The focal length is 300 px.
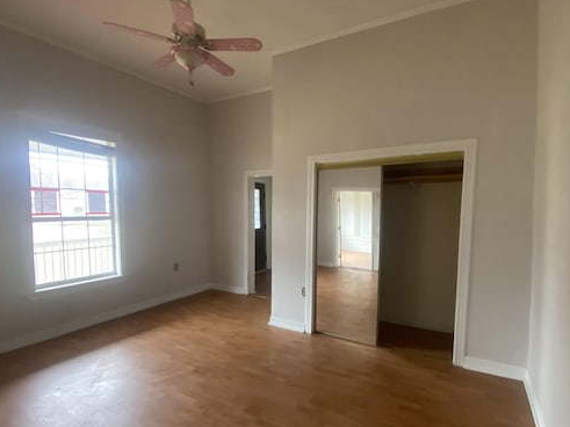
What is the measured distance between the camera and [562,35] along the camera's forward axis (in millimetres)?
1644

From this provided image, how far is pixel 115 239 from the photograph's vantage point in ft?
13.6

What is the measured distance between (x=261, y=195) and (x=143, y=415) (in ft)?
15.5

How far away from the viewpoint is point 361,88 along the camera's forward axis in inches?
121

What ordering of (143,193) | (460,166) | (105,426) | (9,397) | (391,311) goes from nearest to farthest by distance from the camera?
(105,426)
(9,397)
(460,166)
(391,311)
(143,193)

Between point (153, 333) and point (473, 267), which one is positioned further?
point (153, 333)

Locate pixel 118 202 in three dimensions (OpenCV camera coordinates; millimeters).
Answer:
(-2169, -127, 4125)

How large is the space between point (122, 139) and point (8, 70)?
120 centimetres

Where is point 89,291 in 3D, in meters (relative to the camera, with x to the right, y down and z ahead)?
(-2.39, 0.98, 3.82)

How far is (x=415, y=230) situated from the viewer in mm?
3395

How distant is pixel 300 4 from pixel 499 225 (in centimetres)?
260

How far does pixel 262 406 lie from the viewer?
2.12m

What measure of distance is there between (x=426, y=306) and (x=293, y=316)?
5.16ft

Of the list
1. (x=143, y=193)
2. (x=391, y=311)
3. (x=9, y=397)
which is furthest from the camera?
(x=143, y=193)

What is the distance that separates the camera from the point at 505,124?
2.40m

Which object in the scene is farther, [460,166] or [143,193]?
[143,193]

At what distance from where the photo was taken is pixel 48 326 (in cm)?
343

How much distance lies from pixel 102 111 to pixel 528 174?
4612 mm

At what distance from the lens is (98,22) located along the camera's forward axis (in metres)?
3.17

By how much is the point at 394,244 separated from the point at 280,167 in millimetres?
1645

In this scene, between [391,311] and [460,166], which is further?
[391,311]

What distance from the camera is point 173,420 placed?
6.56ft

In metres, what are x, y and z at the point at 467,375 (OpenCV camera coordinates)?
(1.58, 1.41, 2.43)
